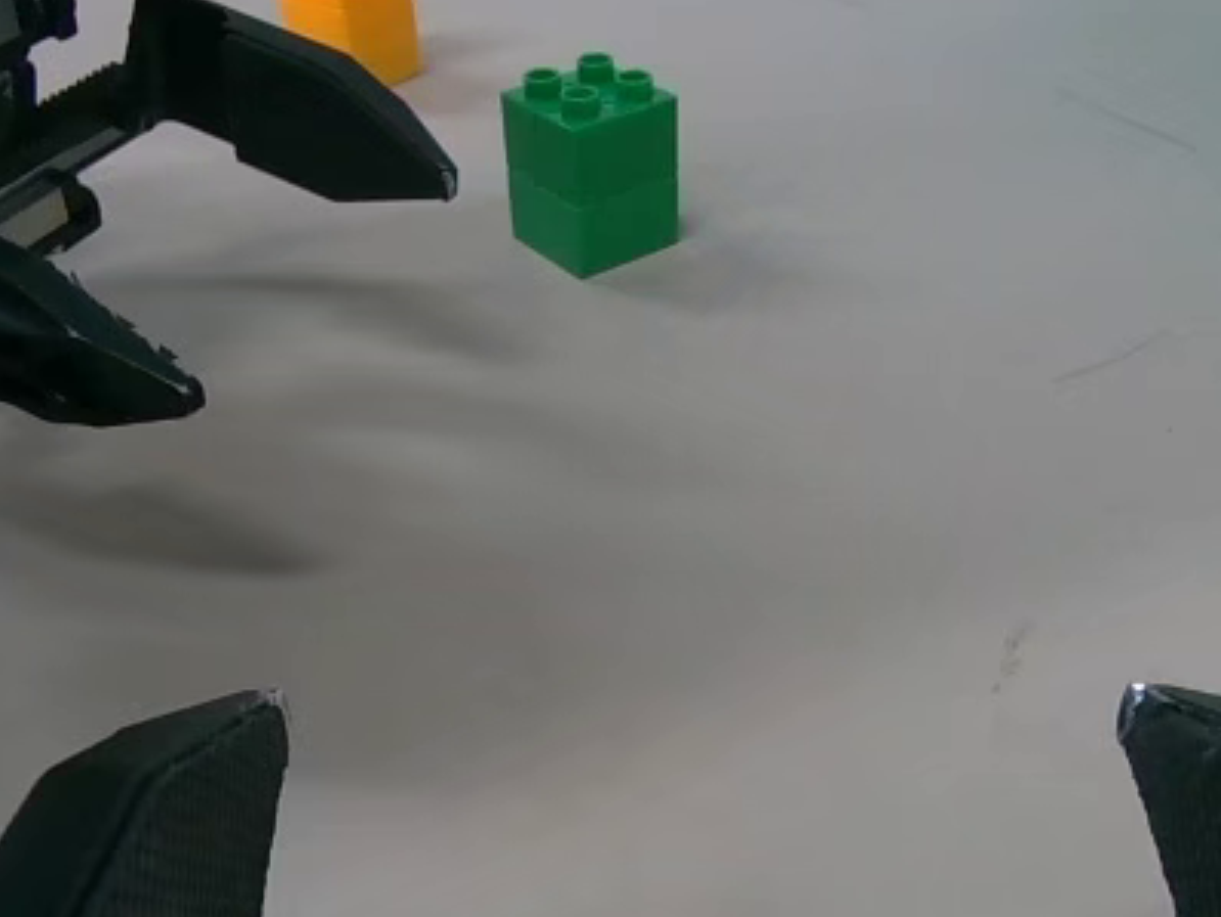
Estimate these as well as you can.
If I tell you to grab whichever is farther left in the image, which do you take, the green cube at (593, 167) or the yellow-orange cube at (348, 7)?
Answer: the yellow-orange cube
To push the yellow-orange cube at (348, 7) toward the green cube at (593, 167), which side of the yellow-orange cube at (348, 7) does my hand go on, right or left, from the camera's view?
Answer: left
